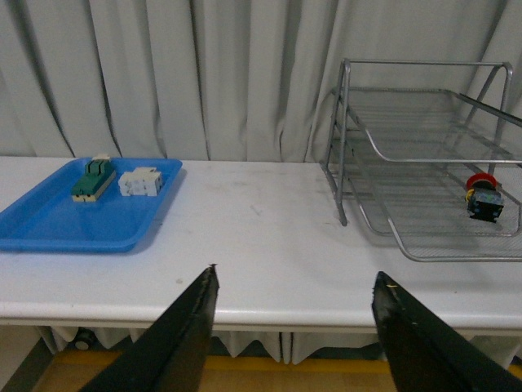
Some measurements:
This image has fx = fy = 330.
With the wrist camera held in place, toward which side should the white blocky component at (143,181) be moved to centre it horizontally in the image?
=> right
To reach the rack at (378,147), does the white blocky component need to go left or right, judging by the image?
=> right
Pretend the robot grabs the blue tray at (44,220) and brings it to the rack at (378,147). Does the gripper carry it left or right in the frame?
=> right
